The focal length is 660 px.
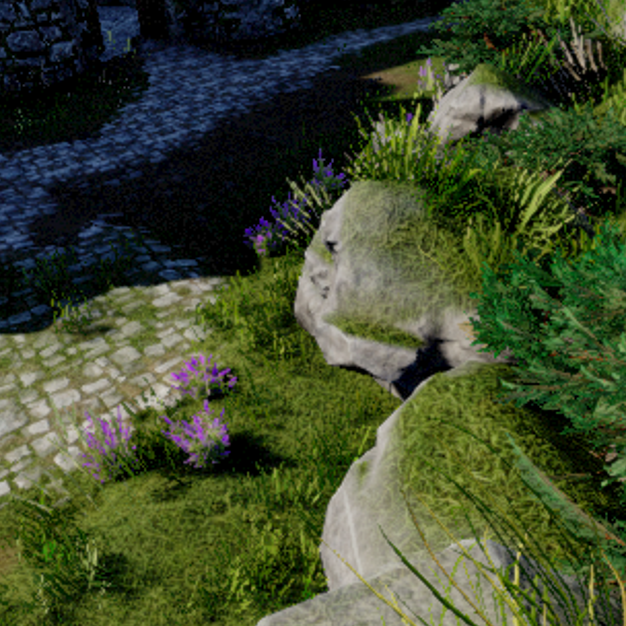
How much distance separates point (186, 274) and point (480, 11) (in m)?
6.11

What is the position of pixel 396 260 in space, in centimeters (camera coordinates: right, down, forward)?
(71, -43, 610)

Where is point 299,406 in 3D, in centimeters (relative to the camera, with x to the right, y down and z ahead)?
(-16, 101, 682)

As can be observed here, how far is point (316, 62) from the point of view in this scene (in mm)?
20319

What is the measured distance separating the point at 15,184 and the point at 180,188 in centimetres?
361

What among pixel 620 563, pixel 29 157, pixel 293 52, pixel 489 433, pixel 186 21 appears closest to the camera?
pixel 620 563

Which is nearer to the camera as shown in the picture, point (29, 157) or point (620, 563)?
point (620, 563)

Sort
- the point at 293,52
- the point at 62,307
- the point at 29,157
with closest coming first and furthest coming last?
the point at 62,307
the point at 29,157
the point at 293,52

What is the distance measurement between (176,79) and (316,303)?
14.3 metres

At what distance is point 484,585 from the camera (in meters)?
2.34

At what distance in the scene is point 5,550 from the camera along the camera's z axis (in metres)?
5.83

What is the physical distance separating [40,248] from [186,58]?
12.5 meters

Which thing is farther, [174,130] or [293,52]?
[293,52]

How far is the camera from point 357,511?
4249 mm

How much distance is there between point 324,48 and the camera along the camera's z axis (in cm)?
2161

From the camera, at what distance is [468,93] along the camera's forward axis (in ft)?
29.6

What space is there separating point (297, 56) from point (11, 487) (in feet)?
57.0

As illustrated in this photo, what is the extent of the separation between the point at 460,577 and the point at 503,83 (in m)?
7.87

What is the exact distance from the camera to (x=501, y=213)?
6.36m

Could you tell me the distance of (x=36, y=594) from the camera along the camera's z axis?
4862mm

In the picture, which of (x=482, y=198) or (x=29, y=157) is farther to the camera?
(x=29, y=157)

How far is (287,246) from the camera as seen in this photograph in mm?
10846

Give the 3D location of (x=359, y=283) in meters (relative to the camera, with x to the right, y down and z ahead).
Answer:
(0.38, -0.23, 6.00)
